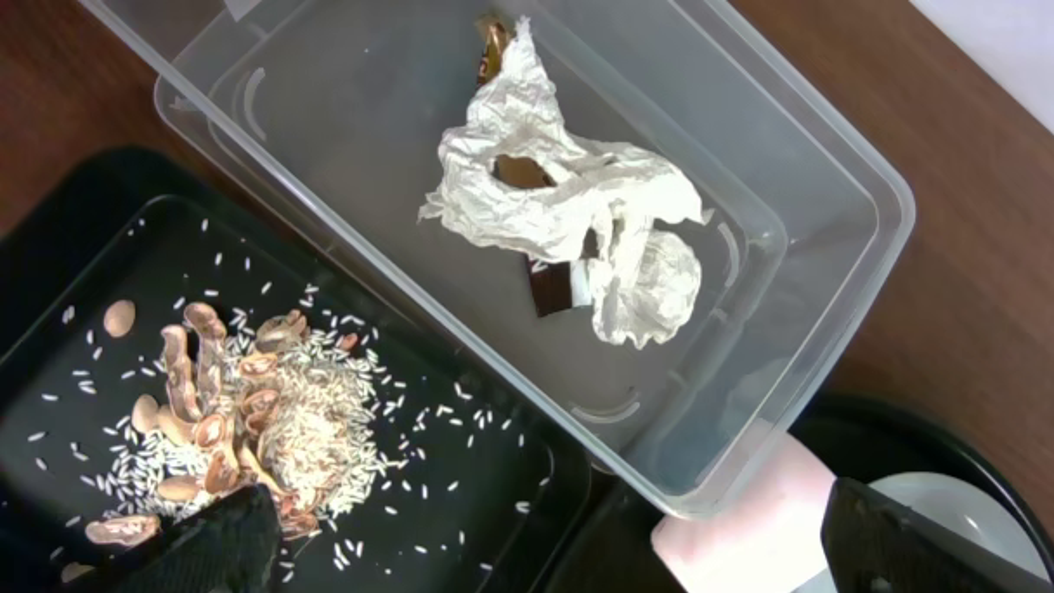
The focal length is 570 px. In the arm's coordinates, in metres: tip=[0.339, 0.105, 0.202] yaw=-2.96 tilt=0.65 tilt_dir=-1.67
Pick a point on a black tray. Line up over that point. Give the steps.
Black tray: at (110, 245)
Going straight down, the gripper lands at: (470, 439)
Offset right in the image ≈ -0.179 m
Offset up in the image ≈ 0.092 m
Image right, in the arm's axes = (cos(yaw), sin(yaw)) = (cos(-2.96), sin(-2.96)) = (-0.984, -0.181)
Image up, in the arm's axes = (-sin(yaw), cos(yaw)) = (0.181, -0.984)
Move = offset right × image right + offset up × image up = -0.179 × (-0.984, -0.181) + 0.092 × (0.181, -0.984) = (0.193, -0.058) m
New position = tip + move = (0.339, 0.105) + (0.193, -0.058) = (0.532, 0.047) m
Length of the move = √(0.193² + (-0.058)²) = 0.202 m
Lined up already (within 0.02 m)? 0.202 ≥ 0.02, so no
